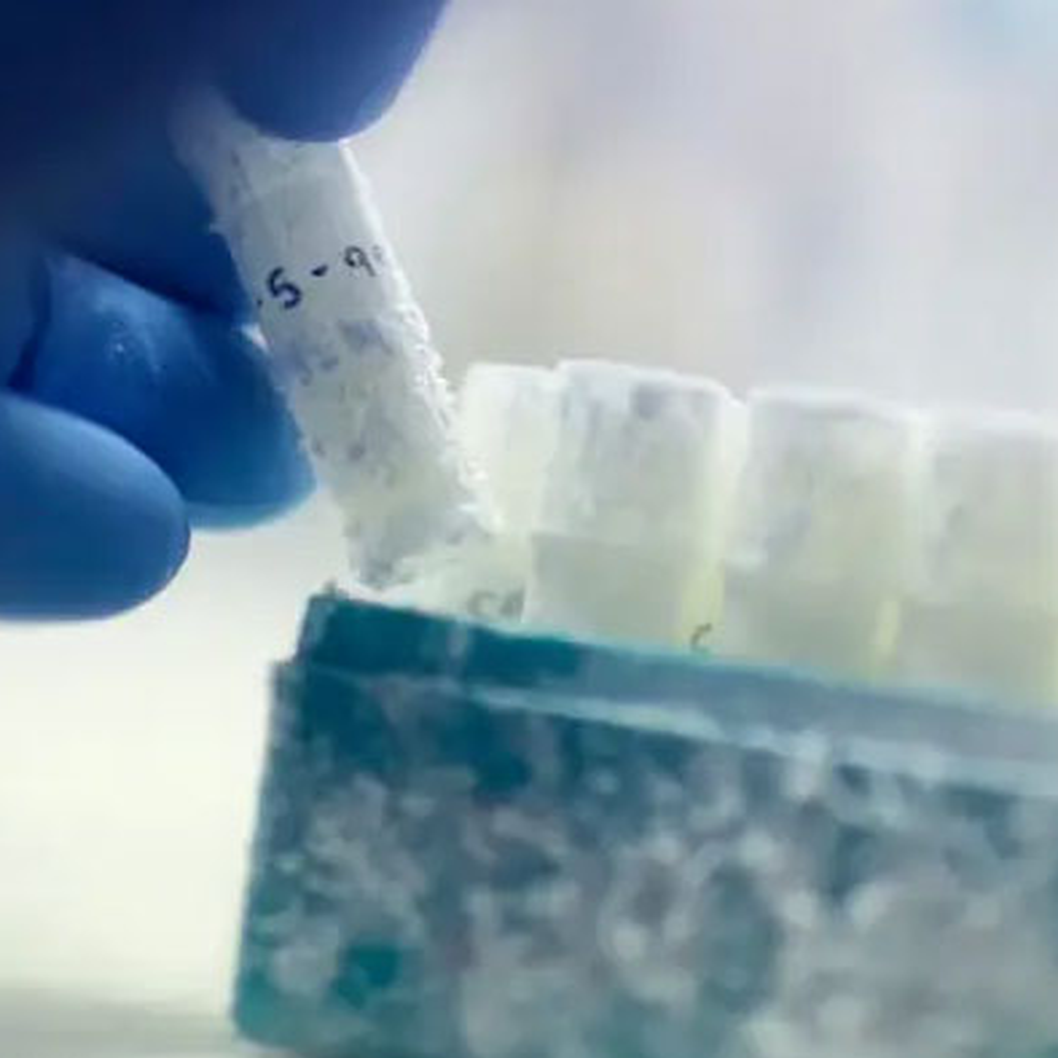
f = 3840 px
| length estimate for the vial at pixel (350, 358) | 4.1cm. |
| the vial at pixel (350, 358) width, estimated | 1.1cm. |
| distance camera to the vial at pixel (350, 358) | 27.2cm. |
